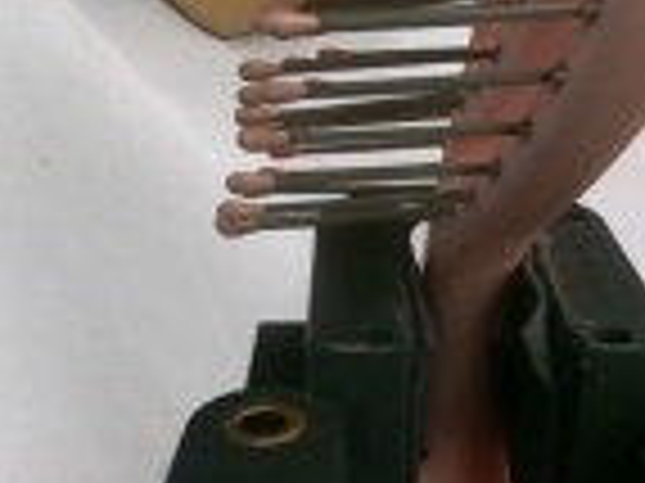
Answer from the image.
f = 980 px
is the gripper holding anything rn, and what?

Yes, it has a curved reddish-pink piece between its black jaws, which looks like part of a hairbrush.

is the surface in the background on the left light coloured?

Yes, it's a whitish surface.

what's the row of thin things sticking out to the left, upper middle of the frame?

They're dark grey bristles or pins with rounded pinkish tips, like those on a hairbrush.

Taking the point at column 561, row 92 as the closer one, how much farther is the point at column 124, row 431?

Something like 11.0 cm.

